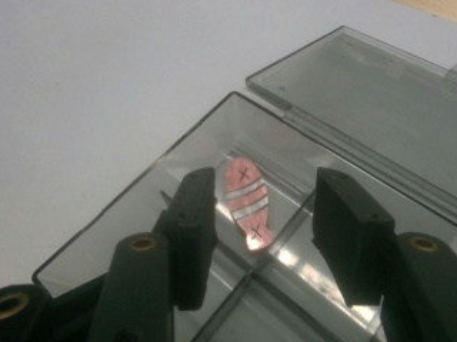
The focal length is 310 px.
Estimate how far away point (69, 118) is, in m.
0.22
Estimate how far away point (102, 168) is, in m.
0.20
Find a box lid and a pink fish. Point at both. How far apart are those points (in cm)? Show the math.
Box lid: pixel (400, 121), depth: about 19.5 cm
Pink fish: pixel (247, 204), depth: about 17.0 cm
Gap across the image: about 10.9 cm
Depth gap = 19.5 - 17.0 = 2.5 cm
Distance = sqrt(gap across the image^2 + depth gap^2) = sqrt(10.9^2 + 2.5^2) = 11.2 cm
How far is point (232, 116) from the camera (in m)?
0.17
